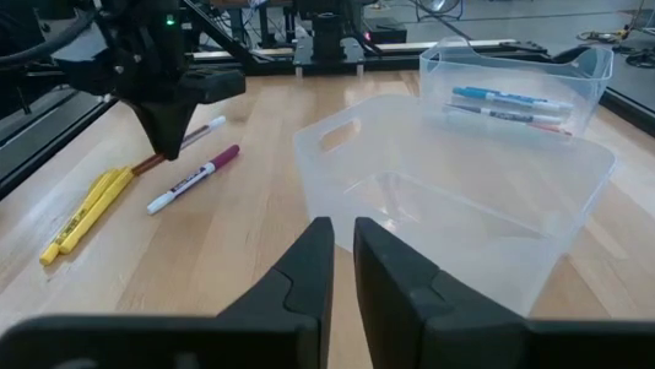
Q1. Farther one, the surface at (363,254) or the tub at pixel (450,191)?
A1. tub at pixel (450,191)

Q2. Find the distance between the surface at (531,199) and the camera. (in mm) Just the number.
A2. 367

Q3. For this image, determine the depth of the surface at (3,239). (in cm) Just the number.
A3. 33.5

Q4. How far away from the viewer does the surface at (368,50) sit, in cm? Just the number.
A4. 76.0

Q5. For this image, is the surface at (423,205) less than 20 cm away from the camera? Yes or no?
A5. No

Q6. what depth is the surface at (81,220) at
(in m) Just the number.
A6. 0.343

